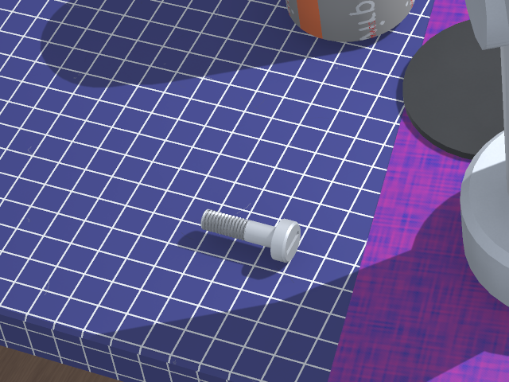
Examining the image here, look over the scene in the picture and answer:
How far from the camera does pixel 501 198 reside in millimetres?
912

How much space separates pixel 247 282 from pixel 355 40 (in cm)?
15.1

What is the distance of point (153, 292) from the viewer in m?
0.947

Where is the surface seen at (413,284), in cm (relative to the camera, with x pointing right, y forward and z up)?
(7.0, 93.2, -4.1)

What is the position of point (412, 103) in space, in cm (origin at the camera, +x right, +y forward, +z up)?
(7.5, 99.9, 4.1)

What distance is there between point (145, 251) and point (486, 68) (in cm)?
18.7

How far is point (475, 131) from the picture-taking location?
3.222ft

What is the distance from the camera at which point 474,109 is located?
3.253 feet

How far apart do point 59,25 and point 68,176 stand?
4.11 inches

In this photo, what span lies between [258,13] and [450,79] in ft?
0.365

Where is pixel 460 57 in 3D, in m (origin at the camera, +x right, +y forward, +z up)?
(0.099, 1.015, 0.064)

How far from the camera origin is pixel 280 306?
0.933 meters

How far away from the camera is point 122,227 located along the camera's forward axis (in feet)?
3.198

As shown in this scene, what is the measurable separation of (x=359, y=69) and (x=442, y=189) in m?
0.090

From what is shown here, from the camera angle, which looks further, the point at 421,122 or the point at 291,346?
the point at 421,122

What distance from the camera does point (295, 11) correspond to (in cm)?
103.4

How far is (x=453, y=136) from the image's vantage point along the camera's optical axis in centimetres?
98.2

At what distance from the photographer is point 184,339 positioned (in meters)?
0.927

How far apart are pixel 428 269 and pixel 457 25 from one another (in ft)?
0.492
